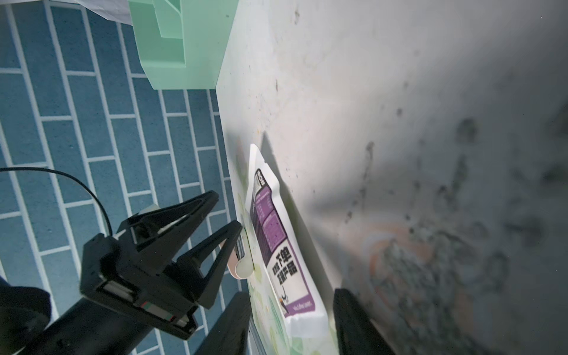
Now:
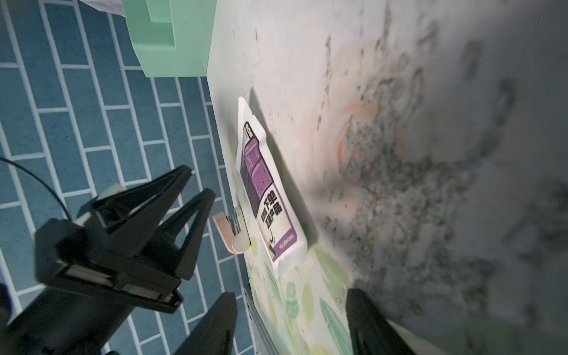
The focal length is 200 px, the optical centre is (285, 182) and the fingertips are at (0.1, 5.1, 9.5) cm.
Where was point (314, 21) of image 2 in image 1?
[351, 112]
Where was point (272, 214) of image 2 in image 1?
[286, 273]
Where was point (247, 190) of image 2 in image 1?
[256, 234]
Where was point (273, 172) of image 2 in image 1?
[287, 227]
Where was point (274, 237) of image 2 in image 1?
[288, 296]
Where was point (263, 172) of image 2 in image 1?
[276, 225]
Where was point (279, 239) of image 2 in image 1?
[293, 300]
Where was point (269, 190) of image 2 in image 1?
[282, 246]
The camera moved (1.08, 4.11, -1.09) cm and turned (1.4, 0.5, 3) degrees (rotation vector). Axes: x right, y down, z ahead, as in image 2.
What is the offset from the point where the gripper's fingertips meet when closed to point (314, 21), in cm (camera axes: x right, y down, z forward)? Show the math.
In image 1: (351, 112)
Lens distortion: small
With the camera's turn undone = (351, 112) rotated by (-1.4, -0.5, -3) degrees = (345, 114)
Parallax in y = 114 - 21 = 93 px
Pixels from centre = 114 - 182 = -68 px
Depth = (focal length * move down - pixels from centre * move ahead) / parallax = (200 * 4.11 - (-68) * (-1.09)) / 93 = (822 - 74.12) / 93 = 747.88 / 93 = 8.0 cm
Right of the camera: about 1.2 cm
Down from the camera: about -6.1 cm
From the fingertips = (right, down, depth) - fingertips = (1.2, -6.1, 8.0) - (0.1, 5.1, 9.5) = (1.1, -11.2, -1.5) cm
Is that point where the fingertips would close? no
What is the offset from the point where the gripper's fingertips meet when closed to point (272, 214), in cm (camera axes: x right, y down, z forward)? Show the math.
In image 1: (286, 273)
Lens distortion: small
With the camera's turn undone = (286, 273) rotated by (-1.4, -0.5, -3) degrees = (289, 279)
Parallax in y = 279 - 214 = 65 px
Pixels from centre = 279 - 182 = 97 px
Depth = (focal length * move down - pixels from centre * move ahead) / parallax = (200 * 4.11 - 97 * (-1.09)) / 65 = (822 - (-105.73)) / 65 = 927.73 / 65 = 14.3 cm
Right of the camera: about -0.9 cm
Down from the camera: about 2.1 cm
From the fingertips = (right, down, depth) - fingertips = (-0.9, 2.1, 14.3) - (0.1, 5.1, 9.5) = (-1.0, -3.0, 4.8) cm
Is that point where the fingertips would close? no
